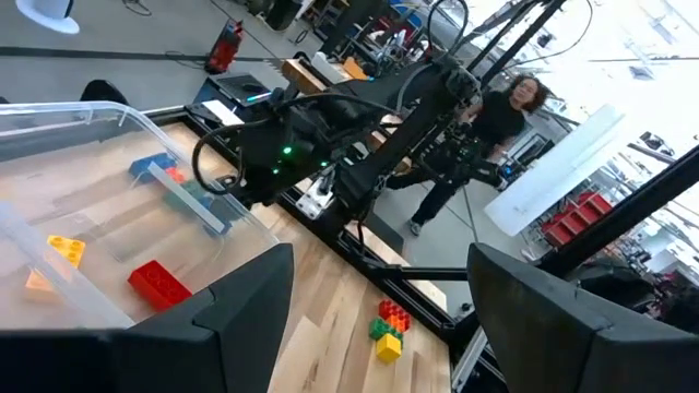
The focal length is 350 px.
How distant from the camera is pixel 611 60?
443.5 centimetres

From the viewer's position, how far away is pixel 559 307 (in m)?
0.067

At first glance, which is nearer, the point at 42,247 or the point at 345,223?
the point at 42,247

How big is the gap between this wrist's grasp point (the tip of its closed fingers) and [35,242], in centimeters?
26.2

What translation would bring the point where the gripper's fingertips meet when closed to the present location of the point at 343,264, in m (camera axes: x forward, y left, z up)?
(0.613, 0.027, -0.114)

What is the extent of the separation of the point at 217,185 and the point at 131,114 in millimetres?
121

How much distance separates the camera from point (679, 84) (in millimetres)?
4196

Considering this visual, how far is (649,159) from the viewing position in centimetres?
448.6

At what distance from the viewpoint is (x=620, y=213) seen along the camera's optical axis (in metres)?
0.592

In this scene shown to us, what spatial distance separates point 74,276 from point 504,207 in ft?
18.051

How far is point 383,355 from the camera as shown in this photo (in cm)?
58.9

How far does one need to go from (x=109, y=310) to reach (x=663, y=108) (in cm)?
582.6

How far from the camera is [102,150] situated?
0.518 meters

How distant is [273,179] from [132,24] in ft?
10.536

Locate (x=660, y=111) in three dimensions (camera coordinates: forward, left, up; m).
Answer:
(4.332, -3.821, 1.087)

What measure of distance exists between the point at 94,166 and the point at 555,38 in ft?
17.852

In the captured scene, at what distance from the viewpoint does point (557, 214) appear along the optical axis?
5.099m

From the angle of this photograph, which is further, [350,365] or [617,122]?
[617,122]

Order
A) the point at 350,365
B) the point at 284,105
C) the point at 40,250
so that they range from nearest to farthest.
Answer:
the point at 40,250
the point at 284,105
the point at 350,365

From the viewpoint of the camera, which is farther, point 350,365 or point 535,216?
point 535,216

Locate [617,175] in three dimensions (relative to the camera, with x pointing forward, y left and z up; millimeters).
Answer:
(4679, -3554, 326)

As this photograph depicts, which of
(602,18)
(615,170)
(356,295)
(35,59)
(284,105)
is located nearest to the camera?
(284,105)

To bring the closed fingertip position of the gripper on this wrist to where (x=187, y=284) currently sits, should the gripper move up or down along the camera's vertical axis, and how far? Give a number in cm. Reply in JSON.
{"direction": "down", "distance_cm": 9.0}

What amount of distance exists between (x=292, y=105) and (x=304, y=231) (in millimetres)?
362

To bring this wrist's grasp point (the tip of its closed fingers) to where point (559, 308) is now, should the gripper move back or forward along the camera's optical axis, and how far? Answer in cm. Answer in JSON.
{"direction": "back", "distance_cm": 4.3}

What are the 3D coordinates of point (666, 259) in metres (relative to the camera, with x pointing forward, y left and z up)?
(4.153, -3.741, -0.709)

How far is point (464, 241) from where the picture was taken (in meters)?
4.270
